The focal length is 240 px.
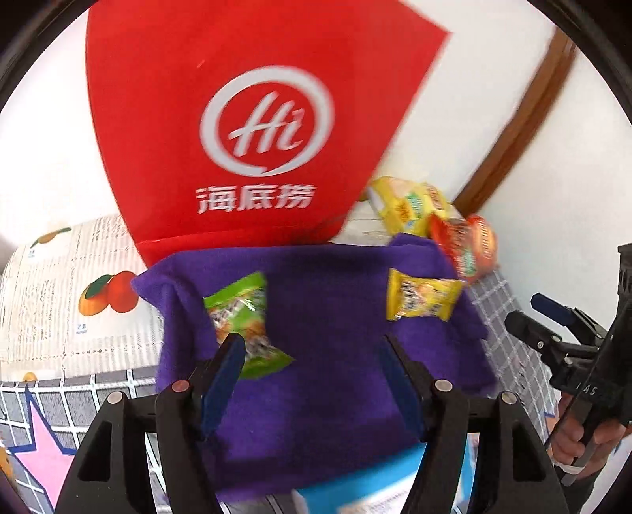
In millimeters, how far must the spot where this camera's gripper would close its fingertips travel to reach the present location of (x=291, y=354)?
90

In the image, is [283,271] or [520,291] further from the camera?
[520,291]

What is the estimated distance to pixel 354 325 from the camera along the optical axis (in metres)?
0.246

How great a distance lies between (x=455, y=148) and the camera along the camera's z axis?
391mm

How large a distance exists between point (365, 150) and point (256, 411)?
233 millimetres

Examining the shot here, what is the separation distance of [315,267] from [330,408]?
5.54 inches

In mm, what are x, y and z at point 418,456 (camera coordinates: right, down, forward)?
(81, 139, 133)

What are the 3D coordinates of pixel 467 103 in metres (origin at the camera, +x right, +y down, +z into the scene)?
(0.282, -0.310, 0.286)

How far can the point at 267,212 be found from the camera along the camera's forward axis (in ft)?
0.671

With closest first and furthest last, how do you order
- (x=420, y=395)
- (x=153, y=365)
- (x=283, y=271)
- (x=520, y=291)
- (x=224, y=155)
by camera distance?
(x=420, y=395)
(x=224, y=155)
(x=153, y=365)
(x=283, y=271)
(x=520, y=291)

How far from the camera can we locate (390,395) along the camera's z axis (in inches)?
8.41

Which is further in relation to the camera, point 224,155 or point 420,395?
point 224,155

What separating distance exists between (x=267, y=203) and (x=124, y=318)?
17.7 centimetres

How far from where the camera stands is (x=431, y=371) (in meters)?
0.239

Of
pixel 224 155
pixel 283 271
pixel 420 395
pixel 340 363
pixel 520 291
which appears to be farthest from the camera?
pixel 520 291

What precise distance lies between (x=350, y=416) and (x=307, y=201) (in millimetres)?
199

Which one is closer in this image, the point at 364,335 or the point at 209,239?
the point at 209,239

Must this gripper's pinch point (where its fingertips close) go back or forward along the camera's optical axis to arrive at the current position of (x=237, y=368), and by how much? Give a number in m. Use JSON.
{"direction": "back", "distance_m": 0.031}

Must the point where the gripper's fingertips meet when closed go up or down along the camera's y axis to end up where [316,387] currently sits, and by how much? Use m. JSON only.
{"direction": "down", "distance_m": 0.066}

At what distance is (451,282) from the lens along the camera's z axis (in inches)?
9.14

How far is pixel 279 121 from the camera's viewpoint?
13.0 centimetres

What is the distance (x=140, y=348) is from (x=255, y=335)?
0.388ft

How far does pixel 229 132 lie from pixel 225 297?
0.124 meters

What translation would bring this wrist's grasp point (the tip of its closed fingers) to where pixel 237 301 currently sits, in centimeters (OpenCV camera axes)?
(-5.4, -1.6, 4.2)

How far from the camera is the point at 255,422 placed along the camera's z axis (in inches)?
6.71

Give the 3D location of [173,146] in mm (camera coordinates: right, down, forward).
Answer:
(-86, -80, 117)

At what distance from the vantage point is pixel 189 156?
0.129 m
